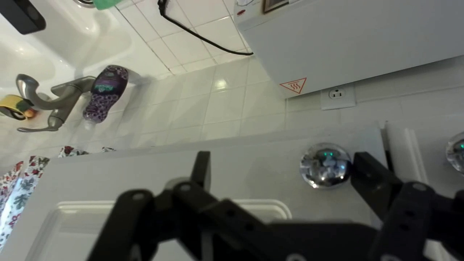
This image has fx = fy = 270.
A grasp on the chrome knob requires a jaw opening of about 31 millimeters.
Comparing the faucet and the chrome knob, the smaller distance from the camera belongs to the chrome knob.
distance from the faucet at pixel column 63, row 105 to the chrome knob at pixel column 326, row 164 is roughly 1057 millimeters
